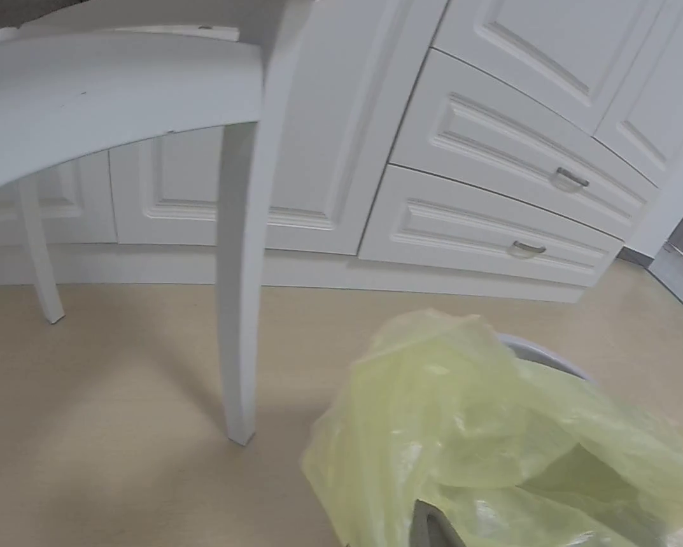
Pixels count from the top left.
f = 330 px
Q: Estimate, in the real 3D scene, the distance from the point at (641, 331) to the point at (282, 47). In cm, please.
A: around 140.9 centimeters
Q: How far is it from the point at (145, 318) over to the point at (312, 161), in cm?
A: around 34.9 centimeters
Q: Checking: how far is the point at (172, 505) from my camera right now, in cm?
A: around 28.1 centimeters
